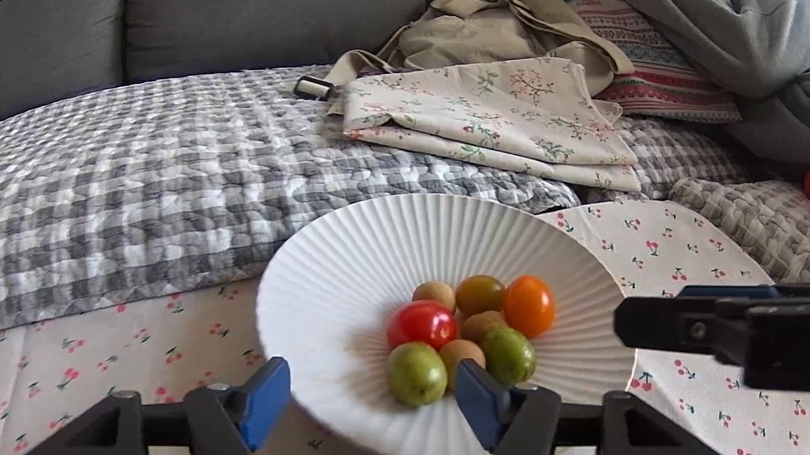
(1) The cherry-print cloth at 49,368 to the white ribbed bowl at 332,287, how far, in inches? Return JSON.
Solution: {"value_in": 8.0}
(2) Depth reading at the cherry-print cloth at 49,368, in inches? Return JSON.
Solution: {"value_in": 8.8}
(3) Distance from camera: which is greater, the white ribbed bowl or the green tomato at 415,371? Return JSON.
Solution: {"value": "white ribbed bowl"}
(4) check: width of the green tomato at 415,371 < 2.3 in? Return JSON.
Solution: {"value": true}
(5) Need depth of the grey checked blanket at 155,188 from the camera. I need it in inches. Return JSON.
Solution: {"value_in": 11.6}
